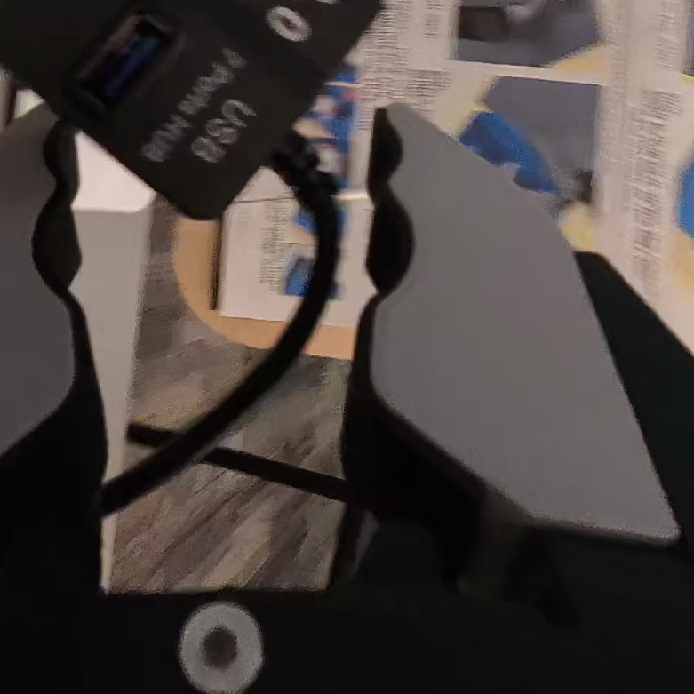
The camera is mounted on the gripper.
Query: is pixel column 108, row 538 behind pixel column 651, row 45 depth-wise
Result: Yep.
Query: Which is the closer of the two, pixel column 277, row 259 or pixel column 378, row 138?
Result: pixel column 378, row 138
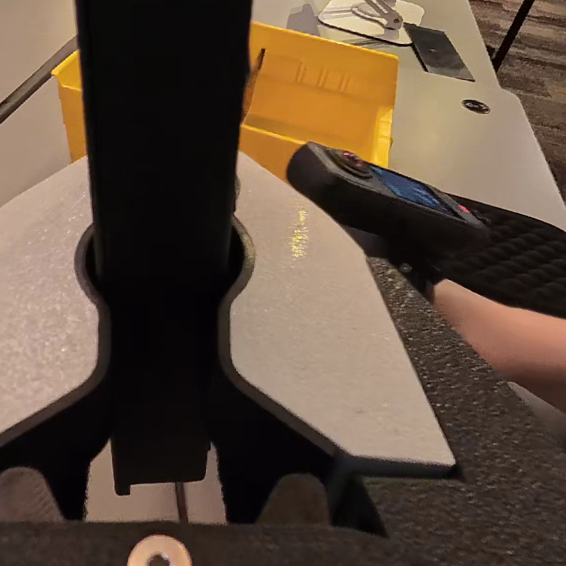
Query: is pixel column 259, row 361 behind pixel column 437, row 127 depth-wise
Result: Nope.
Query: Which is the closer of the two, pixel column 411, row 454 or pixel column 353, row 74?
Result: pixel column 411, row 454
